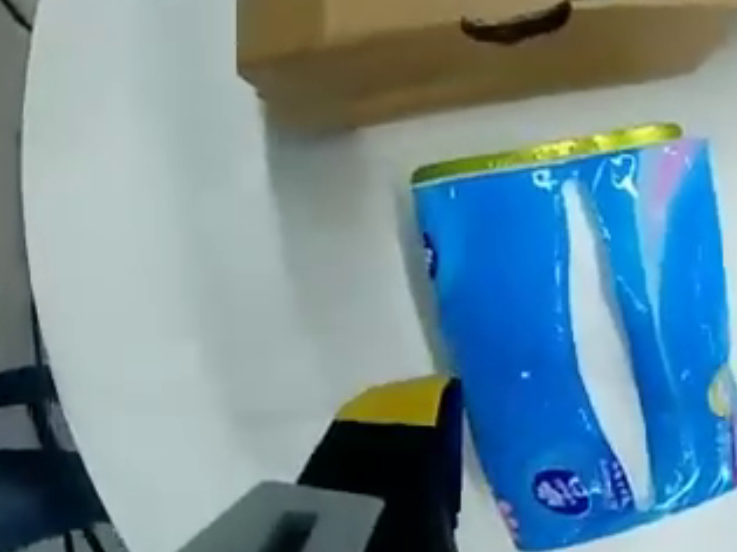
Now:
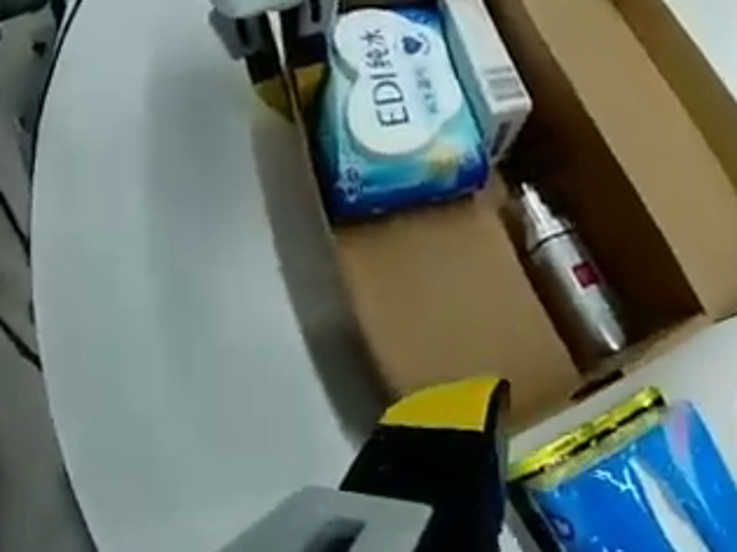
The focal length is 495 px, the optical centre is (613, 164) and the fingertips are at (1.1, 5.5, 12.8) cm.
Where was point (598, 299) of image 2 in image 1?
out of view
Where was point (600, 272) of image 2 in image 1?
out of view
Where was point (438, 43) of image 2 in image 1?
out of view
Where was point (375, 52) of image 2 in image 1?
out of view
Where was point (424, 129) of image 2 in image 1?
out of view
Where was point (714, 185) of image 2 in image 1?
out of view
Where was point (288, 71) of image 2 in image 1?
out of view
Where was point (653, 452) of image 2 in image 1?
[614, 193]
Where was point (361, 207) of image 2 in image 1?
out of view
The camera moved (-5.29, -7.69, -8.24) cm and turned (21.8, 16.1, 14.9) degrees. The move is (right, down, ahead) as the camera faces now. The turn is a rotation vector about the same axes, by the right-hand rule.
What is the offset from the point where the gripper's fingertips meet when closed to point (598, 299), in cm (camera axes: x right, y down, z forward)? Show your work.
In image 1: out of view, so can't triangulate
Depth by eye ≈ 28.5 cm
Right of the camera ≈ -0.9 cm
Down from the camera ≈ 8.0 cm
Offset = (right, down, depth) - fingertips = (-0.9, 8.0, 28.5) - (1.1, 5.5, 12.8) = (-2.0, 2.5, 15.7) cm
Between the fingers? no
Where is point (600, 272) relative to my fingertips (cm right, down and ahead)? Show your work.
In image 1: out of view, so can't triangulate
Depth by eye ≈ 29.5 cm
Right of the camera = (x - centre x) · depth / focal length = (600 - 613) · 29.5 / 495 = -0.8 cm
Down from the camera = (y - centre y) · depth / focal length = (272 - 164) · 29.5 / 495 = 6.4 cm
Offset = (right, down, depth) - fingertips = (-0.8, 6.4, 29.5) - (1.1, 5.5, 12.8) = (-1.9, 0.9, 16.7) cm
Between the fingers? no
